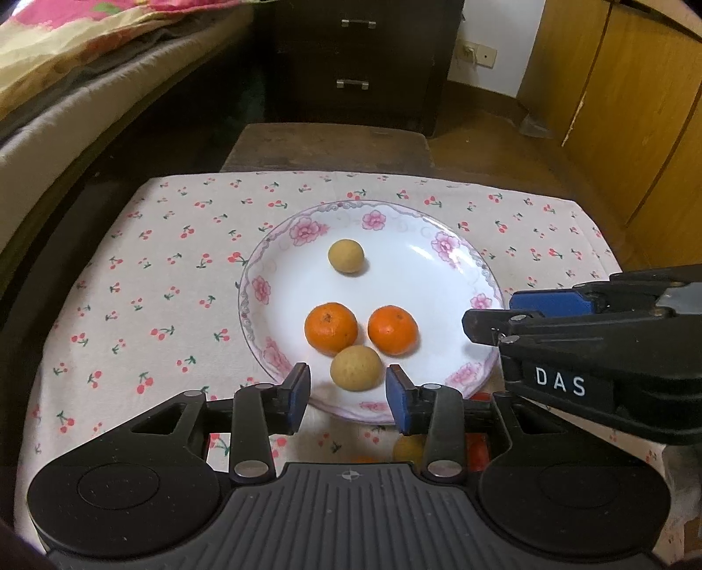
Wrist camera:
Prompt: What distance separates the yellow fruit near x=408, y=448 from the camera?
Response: Roughly 17.1 centimetres.

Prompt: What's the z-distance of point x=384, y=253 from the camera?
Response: Roughly 27.5 centimetres.

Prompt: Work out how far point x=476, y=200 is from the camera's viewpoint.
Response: Roughly 33.8 centimetres.

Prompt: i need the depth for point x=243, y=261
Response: Roughly 27.0 centimetres.

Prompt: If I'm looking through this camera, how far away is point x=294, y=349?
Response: Roughly 21.3 centimetres.

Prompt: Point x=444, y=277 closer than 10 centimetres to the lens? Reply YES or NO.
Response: NO.

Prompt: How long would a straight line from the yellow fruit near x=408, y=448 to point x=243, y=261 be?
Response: Roughly 19.8 centimetres.

